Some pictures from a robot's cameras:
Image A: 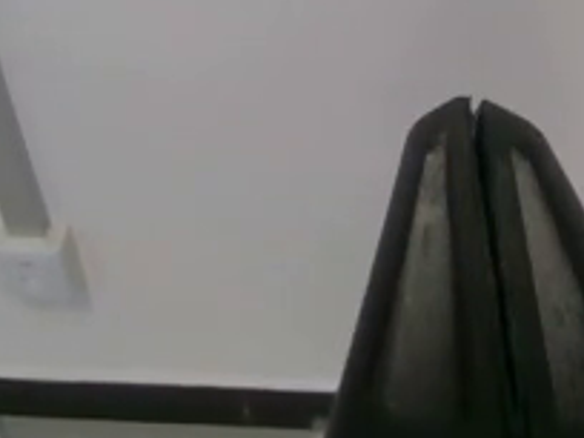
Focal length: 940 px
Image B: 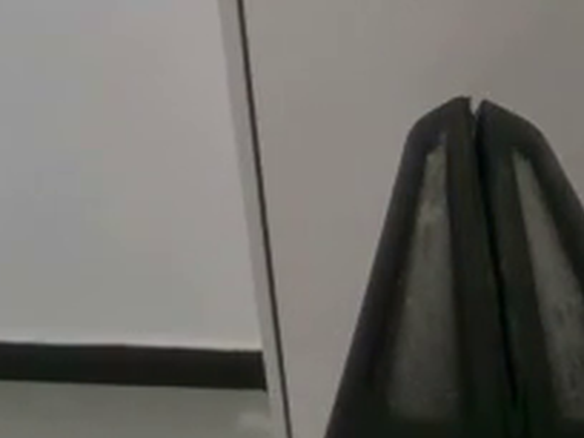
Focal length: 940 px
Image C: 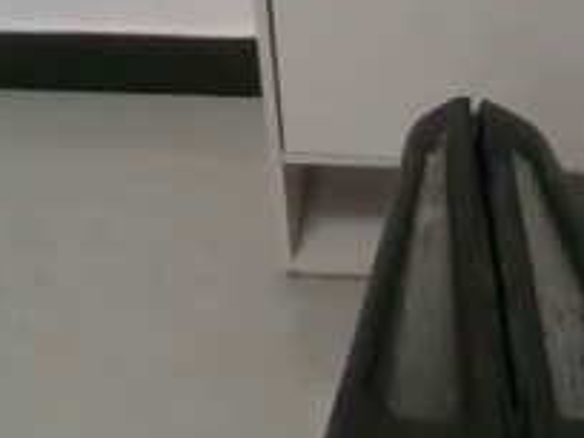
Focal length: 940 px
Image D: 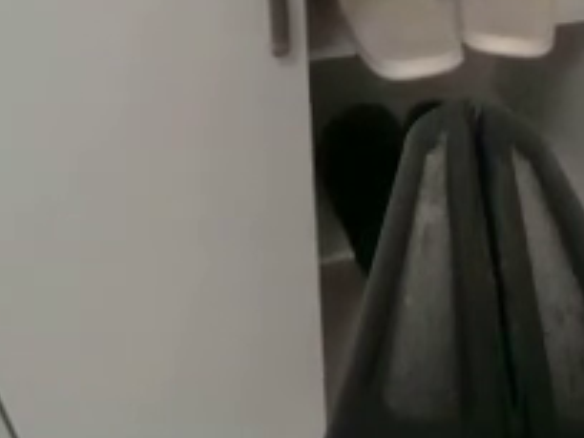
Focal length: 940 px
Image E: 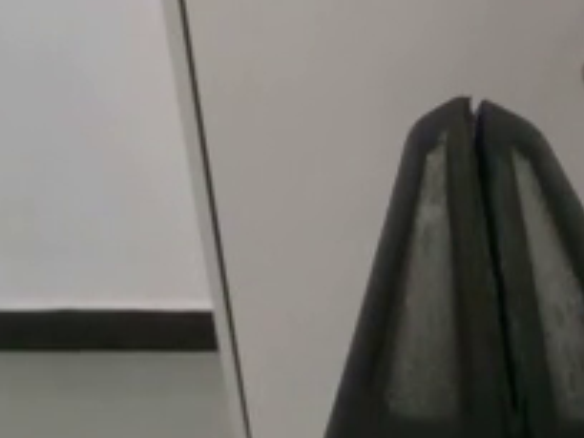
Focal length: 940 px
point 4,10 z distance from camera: 75.4 cm
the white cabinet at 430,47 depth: 45.5 cm
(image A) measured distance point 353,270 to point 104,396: 31.6 cm
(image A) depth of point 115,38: 67.5 cm
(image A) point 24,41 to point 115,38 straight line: 6.6 cm
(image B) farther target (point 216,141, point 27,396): point 27,396
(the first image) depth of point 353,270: 80.5 cm
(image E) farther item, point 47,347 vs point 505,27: point 47,347
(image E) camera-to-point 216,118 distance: 49.3 cm
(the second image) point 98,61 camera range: 74.7 cm
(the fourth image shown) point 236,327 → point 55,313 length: 11.6 cm
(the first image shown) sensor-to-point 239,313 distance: 87.7 cm
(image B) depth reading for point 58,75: 76.0 cm
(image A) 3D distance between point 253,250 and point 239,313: 8.7 cm
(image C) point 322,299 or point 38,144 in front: point 322,299
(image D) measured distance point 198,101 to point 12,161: 9.9 cm
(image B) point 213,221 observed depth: 86.0 cm
